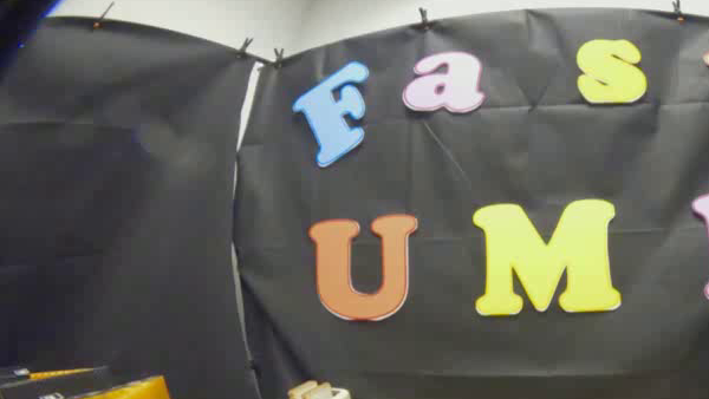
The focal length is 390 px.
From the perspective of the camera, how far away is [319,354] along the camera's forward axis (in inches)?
39.43

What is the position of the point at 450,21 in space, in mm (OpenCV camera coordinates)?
(235, -663, 1088)

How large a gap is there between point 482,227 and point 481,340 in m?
0.322

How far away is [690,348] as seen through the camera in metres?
0.534

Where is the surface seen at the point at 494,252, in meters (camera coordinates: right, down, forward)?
(0.340, 0.144, 0.867)

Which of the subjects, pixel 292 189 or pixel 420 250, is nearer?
pixel 420 250

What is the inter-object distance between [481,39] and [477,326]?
0.938 m

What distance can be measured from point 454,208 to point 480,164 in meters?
0.146

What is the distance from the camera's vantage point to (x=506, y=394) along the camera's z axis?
29.01 inches

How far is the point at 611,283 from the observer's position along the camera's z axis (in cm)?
69.9

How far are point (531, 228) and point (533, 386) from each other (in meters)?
0.446

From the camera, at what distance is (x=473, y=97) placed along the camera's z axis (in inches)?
38.71

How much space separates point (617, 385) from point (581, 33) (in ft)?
3.695

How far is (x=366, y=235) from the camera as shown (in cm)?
102.8

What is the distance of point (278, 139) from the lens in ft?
4.024

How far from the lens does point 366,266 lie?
1.009m

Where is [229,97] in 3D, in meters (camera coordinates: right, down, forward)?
(-0.439, -0.382, 1.162)

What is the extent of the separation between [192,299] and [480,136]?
0.922 meters

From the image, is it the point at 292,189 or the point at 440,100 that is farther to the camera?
the point at 292,189

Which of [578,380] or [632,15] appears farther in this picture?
[632,15]

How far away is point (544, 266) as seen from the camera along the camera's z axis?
0.798m
